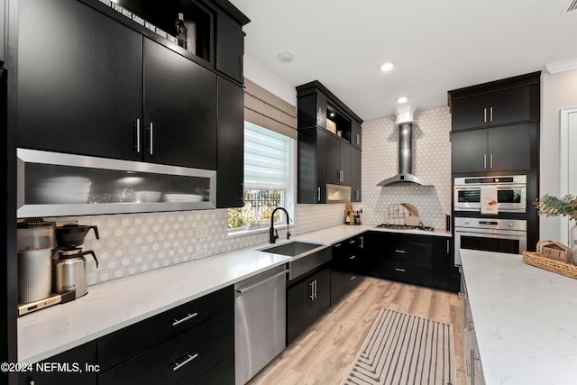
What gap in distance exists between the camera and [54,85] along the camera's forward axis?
3.35 ft

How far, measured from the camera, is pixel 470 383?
4.33 ft

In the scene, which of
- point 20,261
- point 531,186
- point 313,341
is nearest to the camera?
point 20,261

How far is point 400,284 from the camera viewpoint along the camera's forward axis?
3.87 m

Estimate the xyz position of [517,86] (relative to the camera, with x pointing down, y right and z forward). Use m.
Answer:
(-1.32, 2.84, 3.01)

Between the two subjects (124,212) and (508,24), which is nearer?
(124,212)

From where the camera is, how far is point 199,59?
164 centimetres

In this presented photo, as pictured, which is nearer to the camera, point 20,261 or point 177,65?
point 20,261

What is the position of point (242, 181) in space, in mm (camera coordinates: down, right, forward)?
(-90, -378, 2012)

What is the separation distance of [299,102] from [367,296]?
9.39 feet

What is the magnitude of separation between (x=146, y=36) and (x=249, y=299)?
175 cm

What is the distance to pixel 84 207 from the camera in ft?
3.64

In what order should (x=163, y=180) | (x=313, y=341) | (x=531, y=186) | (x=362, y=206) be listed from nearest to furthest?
1. (x=163, y=180)
2. (x=313, y=341)
3. (x=531, y=186)
4. (x=362, y=206)

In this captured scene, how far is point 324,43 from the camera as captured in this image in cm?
233

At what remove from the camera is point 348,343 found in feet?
7.63

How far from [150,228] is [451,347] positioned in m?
2.83

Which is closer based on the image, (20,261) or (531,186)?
(20,261)

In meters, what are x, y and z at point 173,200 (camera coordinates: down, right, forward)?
(0.05, -0.71, 1.50)

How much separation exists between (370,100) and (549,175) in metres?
2.33

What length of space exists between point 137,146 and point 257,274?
1.14 metres

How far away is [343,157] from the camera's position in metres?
3.95

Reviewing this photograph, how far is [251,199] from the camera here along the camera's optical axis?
2836 millimetres

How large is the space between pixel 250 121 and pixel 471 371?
2.47 metres
